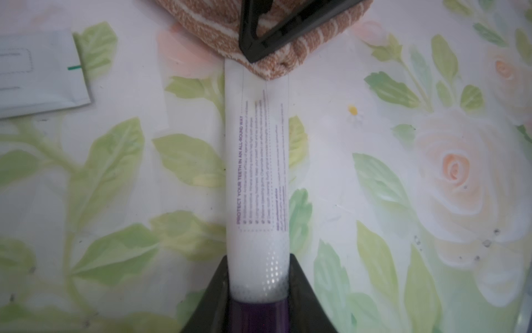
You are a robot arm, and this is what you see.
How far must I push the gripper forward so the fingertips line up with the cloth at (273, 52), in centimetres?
7.4
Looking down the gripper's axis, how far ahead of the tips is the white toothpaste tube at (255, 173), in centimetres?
2.6
